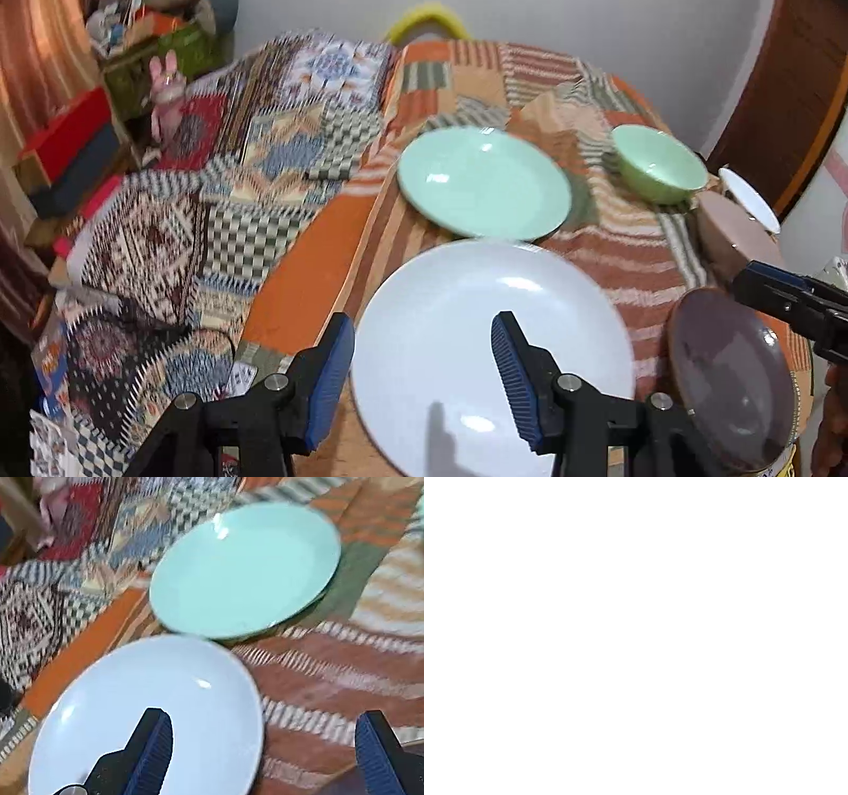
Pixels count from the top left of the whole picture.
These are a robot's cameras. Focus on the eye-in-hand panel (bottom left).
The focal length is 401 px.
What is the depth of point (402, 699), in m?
0.23
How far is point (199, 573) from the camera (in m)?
0.39
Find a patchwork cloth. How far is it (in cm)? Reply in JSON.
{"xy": [402, 640], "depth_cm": 26.2}
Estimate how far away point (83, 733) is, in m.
0.28
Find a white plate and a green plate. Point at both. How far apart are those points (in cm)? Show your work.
White plate: at (204, 743), depth ≈ 25.0 cm
Green plate: at (244, 569), depth ≈ 37.9 cm
Difference in the image plane ≈ 13.1 cm
Depth difference = 37.9 - 25.0 = 12.9 cm
Straight-line distance = √(difference in the image plane² + depth difference²) = √(13.1² + 12.9²) = 18.4 cm
